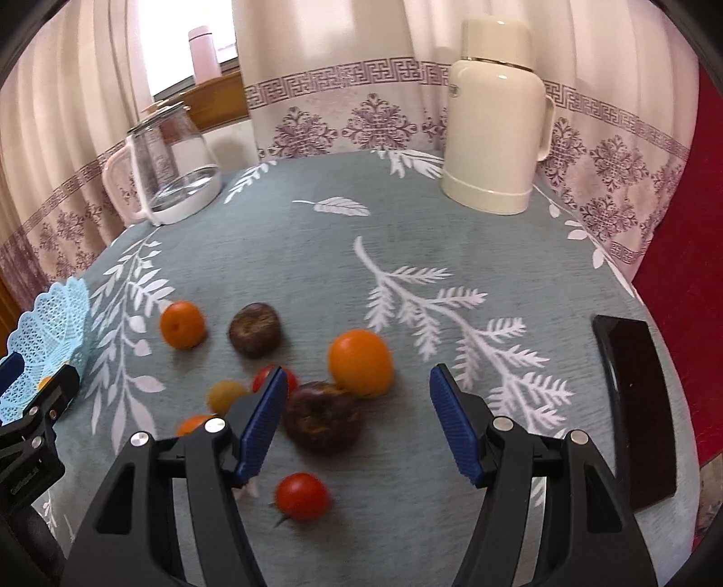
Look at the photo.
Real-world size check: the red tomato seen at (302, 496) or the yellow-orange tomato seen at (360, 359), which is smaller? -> red tomato
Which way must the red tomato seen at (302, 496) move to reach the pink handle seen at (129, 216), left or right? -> left
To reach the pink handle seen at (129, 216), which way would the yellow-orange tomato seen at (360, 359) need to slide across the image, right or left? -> left
